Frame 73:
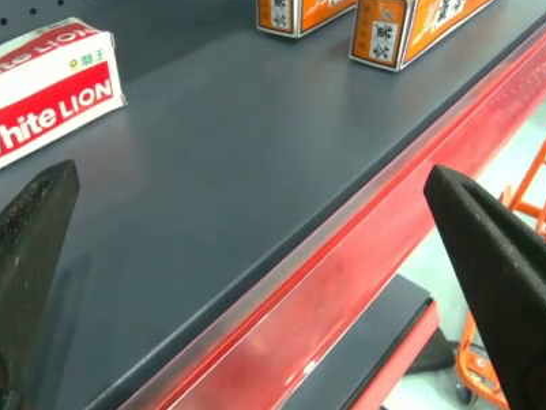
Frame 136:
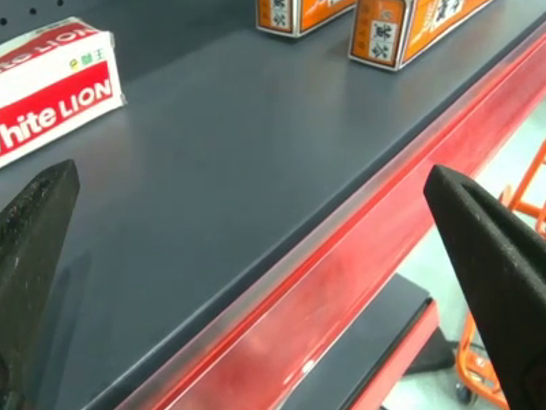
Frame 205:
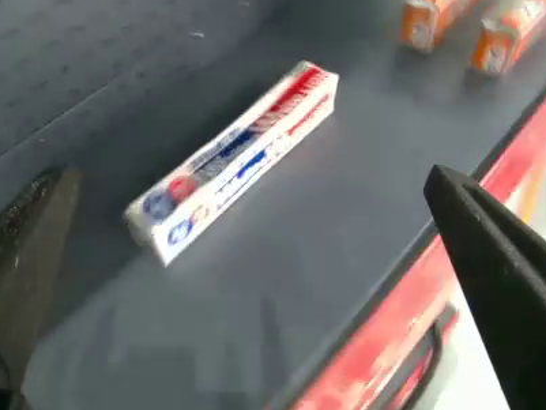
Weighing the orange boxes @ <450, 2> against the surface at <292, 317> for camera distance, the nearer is the surface at <292, 317>.
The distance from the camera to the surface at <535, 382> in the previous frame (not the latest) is 0.088 m.
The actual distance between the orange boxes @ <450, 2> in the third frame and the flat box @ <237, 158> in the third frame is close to 0.300 m.
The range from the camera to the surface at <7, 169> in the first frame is 0.215 m.
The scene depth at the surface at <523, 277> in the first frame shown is 0.091 m.
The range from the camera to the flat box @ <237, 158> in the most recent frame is 0.318 m.
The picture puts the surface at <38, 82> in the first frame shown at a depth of 0.212 m.
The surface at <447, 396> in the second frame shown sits 1.000 m from the camera.
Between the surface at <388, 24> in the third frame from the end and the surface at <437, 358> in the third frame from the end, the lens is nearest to the surface at <388, 24> in the third frame from the end.
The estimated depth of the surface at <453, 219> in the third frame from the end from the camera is 0.117 m.
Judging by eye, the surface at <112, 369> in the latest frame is 0.256 m from the camera.
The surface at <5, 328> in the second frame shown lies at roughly 0.078 m from the camera.
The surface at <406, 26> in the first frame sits 0.281 m from the camera.
